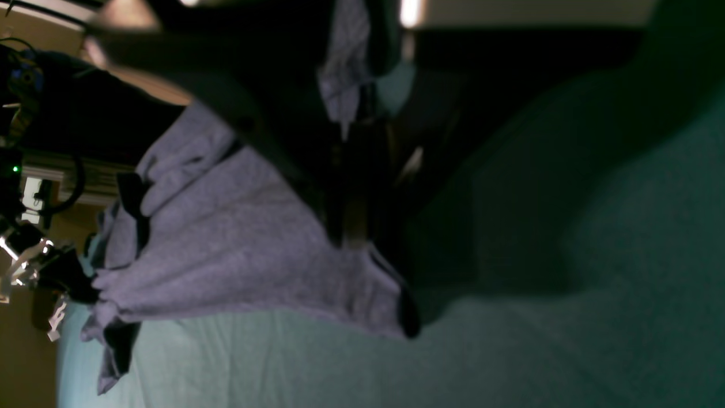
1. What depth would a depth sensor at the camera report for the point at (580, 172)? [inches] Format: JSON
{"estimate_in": 3.5}
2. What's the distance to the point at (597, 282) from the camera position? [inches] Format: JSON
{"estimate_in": 3.2}
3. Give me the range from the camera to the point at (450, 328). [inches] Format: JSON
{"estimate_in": 4.1}
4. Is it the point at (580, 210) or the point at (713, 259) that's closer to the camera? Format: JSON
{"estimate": "point at (713, 259)"}
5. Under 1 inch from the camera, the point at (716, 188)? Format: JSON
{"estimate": false}
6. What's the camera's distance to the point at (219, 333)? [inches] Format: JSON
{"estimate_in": 8.5}
